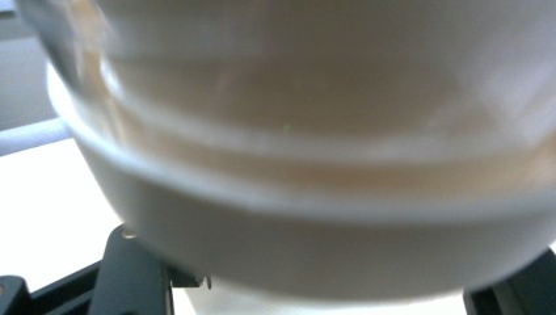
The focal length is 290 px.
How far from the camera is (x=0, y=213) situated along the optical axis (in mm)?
317

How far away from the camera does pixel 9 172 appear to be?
0.388m

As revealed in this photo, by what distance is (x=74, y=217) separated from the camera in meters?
0.301

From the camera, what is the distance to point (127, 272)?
0.167 ft

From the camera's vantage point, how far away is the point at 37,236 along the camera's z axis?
0.282 meters

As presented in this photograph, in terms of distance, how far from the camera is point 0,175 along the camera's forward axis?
383 mm
